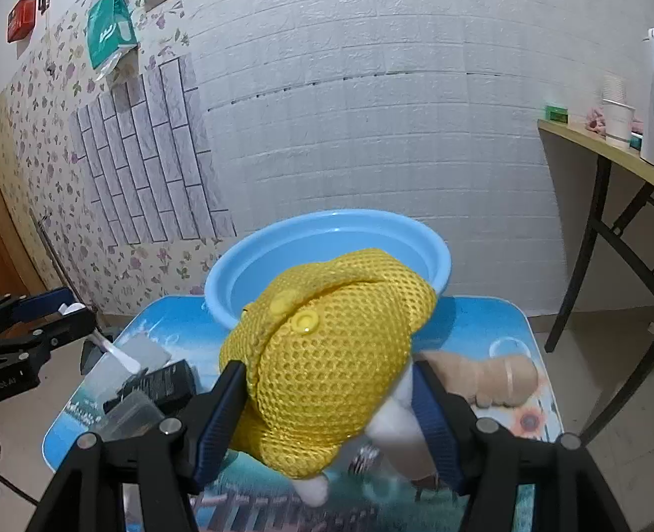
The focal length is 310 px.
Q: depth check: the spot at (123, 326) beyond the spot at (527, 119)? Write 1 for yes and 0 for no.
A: 1
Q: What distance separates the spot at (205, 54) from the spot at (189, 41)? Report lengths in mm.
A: 73 mm.
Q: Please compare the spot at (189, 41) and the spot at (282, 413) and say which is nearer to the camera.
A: The spot at (282, 413).
